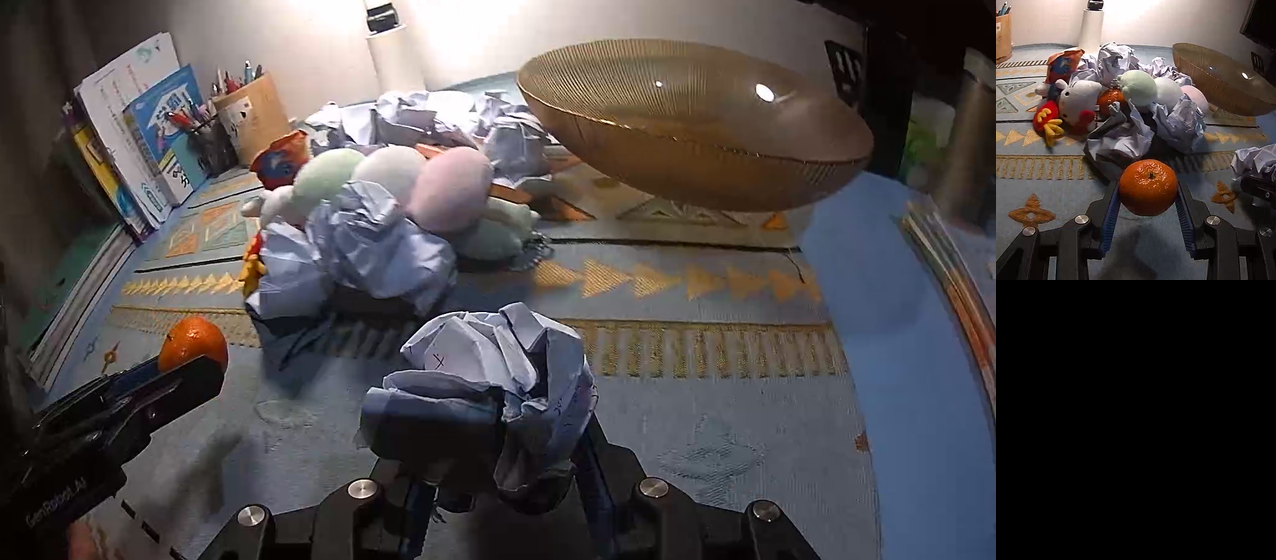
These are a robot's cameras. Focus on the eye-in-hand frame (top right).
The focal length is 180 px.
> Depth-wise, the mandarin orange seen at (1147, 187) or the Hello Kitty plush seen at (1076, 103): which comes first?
mandarin orange
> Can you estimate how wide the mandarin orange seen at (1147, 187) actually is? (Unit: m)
0.037
